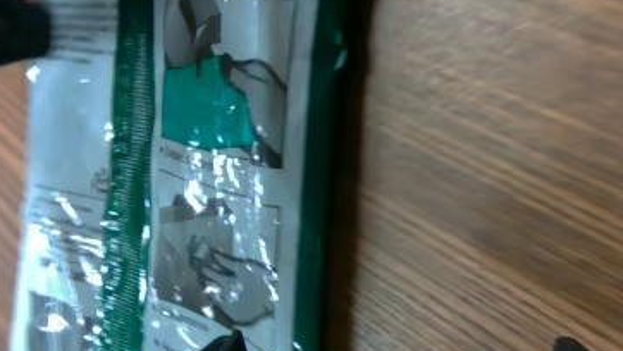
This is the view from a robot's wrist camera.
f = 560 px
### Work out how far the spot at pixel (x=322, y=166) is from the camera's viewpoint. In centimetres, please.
14 cm.

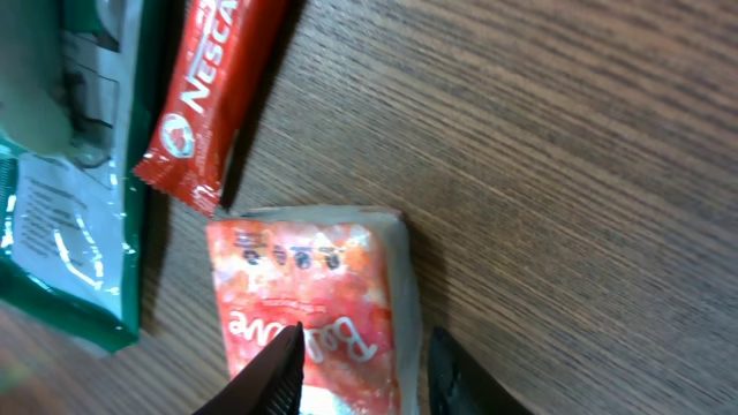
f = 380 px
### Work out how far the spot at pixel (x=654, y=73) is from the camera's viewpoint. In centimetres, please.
8 cm.

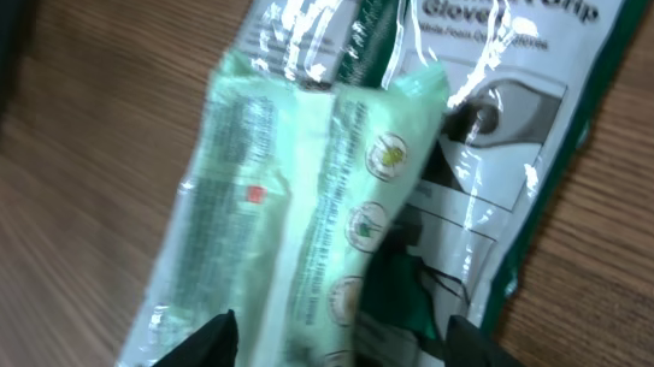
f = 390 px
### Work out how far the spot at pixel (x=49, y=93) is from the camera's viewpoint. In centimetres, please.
26 cm.

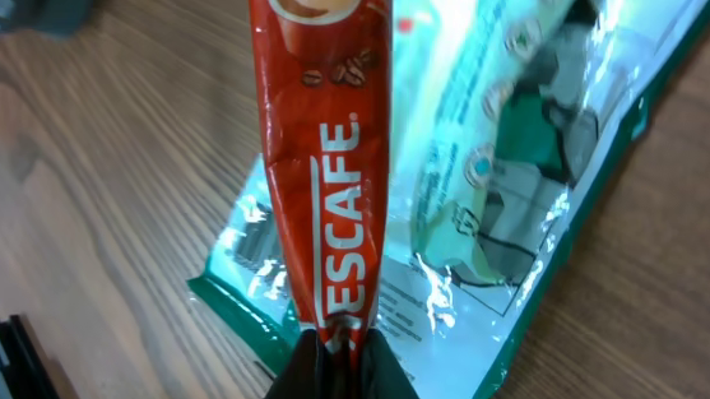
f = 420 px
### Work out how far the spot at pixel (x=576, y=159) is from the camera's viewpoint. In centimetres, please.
13 cm.

